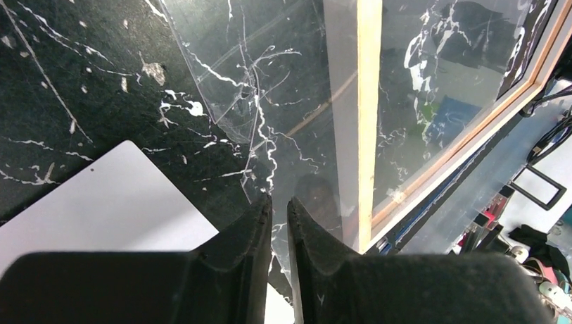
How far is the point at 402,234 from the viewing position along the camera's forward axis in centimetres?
41.2

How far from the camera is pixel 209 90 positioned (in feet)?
0.40

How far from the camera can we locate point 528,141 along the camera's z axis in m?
0.66

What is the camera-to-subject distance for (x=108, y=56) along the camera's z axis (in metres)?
0.09

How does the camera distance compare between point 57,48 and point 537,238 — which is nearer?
point 57,48

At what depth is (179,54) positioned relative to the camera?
0.352 feet

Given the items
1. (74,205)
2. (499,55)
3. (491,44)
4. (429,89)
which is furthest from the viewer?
(499,55)

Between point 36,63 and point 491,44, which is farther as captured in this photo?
point 491,44

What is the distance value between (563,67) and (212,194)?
0.54m

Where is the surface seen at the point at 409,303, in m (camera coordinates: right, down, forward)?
(0.012, 0.014, 0.030)

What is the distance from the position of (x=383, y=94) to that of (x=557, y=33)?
29.1 cm

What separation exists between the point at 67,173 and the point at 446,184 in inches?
17.07

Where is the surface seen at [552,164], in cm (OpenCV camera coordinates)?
(176.0, 1.6, 200.0)

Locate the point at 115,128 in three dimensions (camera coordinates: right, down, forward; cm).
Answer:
(-6.0, -1.2, 10.7)

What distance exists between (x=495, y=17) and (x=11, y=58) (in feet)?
1.01

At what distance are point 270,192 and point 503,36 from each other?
0.26 meters

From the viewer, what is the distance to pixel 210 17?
10.7 cm

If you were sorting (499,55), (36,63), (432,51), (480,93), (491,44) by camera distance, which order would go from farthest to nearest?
(480,93), (499,55), (491,44), (432,51), (36,63)

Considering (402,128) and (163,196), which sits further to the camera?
(402,128)

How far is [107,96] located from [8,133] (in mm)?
29

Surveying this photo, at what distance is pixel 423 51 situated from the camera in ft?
0.67

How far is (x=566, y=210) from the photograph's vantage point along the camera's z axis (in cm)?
199.9

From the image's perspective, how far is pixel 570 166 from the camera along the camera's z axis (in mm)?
1971
